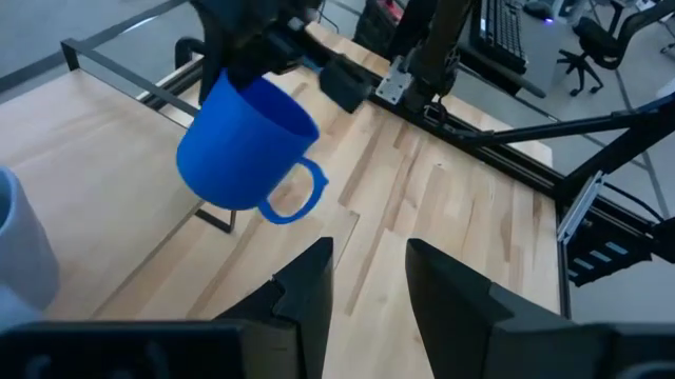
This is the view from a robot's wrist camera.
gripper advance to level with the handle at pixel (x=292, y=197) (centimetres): 39.2
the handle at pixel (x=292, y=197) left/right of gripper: left
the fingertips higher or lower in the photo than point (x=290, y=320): higher
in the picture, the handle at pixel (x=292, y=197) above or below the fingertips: above
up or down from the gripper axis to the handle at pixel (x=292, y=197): down
